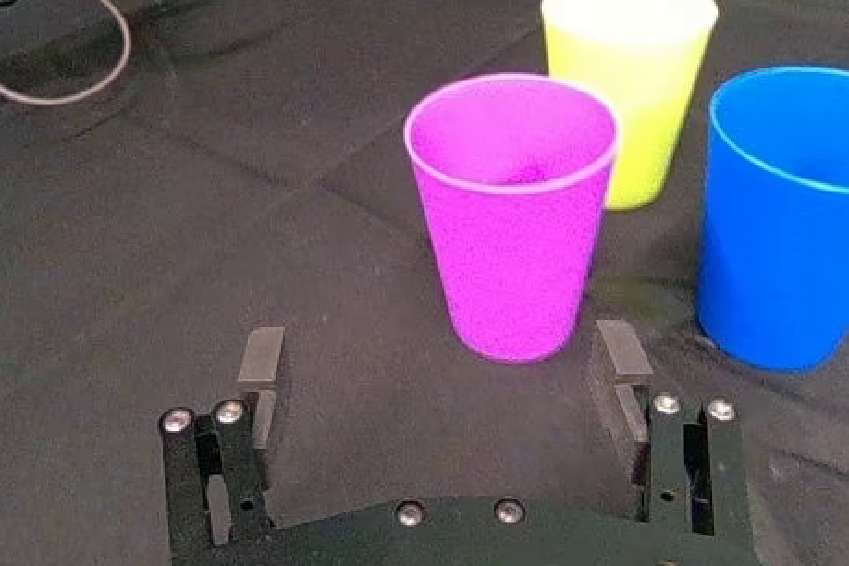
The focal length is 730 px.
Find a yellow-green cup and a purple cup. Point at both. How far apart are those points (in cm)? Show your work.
Yellow-green cup: pixel (605, 56), depth ≈ 25.4 cm
Purple cup: pixel (511, 150), depth ≈ 25.3 cm
Gap across the image ≈ 4.7 cm
Depth gap = 25.4 - 25.3 = 0.1 cm
Distance = √(gap across the image² + depth gap²) = √(4.7² + 0.1²) = 4.7 cm
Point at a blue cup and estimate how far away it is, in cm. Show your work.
Position in the image: (833, 163)
Edge pixels: (825, 357), (844, 71)
Span in the image = √((844 - 825)² + (357 - 71)²) = 287 px
Actual span ≈ 8.9 cm
Depth = focal length · actual span / span in the image = 730 · 8.9 / 287 = 22.6 cm
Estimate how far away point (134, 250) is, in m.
0.32
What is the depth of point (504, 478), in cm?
21.5
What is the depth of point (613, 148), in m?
0.20
